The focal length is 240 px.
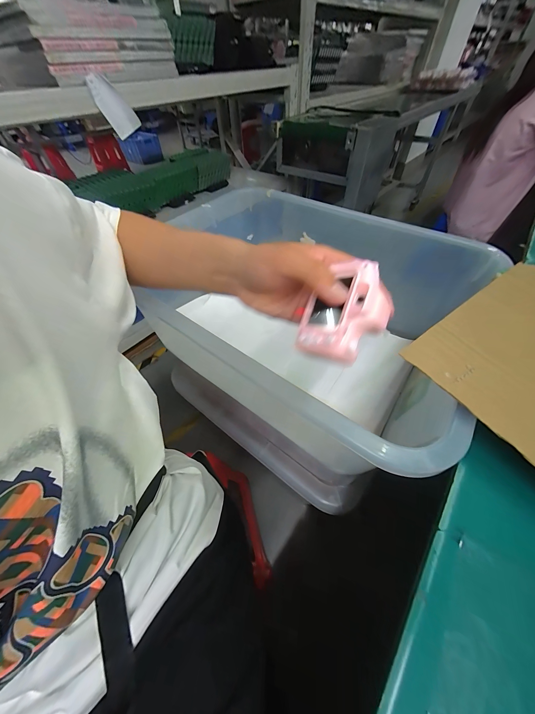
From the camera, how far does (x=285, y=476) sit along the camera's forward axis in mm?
576

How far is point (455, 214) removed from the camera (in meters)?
1.382

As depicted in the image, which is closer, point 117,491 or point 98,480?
point 98,480

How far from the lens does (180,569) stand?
28.4 centimetres

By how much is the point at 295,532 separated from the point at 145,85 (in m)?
1.845

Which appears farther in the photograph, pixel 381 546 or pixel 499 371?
pixel 381 546

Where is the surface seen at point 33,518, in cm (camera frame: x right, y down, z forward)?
(-17.3, 12.0, 17.8)

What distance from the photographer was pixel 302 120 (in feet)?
4.275

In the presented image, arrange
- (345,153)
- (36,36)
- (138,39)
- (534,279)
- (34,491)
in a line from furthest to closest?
(345,153), (138,39), (36,36), (534,279), (34,491)

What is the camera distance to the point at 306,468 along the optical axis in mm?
572

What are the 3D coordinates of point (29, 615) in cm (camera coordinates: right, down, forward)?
(-17.9, 19.4, 18.0)

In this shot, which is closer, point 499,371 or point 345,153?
point 499,371

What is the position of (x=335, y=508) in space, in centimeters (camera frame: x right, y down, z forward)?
(14.9, 33.1, 52.4)

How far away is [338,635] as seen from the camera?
0.777 m

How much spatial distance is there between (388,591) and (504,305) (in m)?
1.061

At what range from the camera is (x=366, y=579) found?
0.900 meters

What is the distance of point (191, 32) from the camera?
3.292 feet

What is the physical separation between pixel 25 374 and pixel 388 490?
65.7 centimetres

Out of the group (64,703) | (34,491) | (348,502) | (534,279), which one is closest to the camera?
(34,491)

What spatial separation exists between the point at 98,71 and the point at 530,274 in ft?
4.071

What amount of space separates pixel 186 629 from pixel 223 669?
0.172 feet

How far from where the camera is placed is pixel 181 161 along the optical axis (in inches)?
58.78

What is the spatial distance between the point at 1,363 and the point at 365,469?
460 mm
